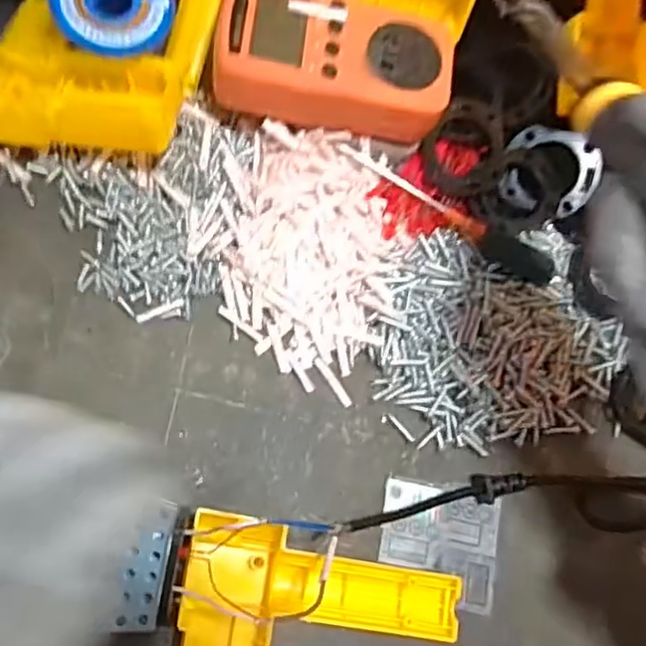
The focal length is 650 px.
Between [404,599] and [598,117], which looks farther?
[404,599]

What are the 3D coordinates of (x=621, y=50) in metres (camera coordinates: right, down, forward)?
(0.173, -0.157, 0.425)

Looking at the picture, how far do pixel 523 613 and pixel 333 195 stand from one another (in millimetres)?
265

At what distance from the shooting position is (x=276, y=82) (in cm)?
36.0

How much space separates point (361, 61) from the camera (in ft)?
1.22

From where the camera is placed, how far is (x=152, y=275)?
36.9cm

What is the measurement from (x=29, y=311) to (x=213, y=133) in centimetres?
14.7

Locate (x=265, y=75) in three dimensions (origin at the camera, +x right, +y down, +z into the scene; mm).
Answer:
(-32, -128, 358)

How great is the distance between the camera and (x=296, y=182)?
385 mm

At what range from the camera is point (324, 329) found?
1.258 feet

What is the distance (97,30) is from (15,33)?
0.07 metres

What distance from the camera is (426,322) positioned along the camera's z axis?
1.297 feet

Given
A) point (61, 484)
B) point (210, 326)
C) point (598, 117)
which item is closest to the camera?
point (61, 484)

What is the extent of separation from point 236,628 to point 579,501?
21.9 centimetres

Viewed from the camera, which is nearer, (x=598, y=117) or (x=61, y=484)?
(x=61, y=484)

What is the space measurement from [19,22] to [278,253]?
19.6cm

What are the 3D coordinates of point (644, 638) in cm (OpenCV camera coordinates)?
(18.4, 18.2, 37.2)

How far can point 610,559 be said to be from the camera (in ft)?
1.27

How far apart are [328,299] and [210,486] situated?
128 millimetres

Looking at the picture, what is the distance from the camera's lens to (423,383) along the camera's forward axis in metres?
0.39

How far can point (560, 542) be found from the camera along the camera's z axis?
1.267 feet

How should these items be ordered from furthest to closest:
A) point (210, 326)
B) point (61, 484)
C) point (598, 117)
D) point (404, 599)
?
point (210, 326), point (404, 599), point (598, 117), point (61, 484)

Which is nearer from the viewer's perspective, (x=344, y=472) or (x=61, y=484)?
(x=61, y=484)
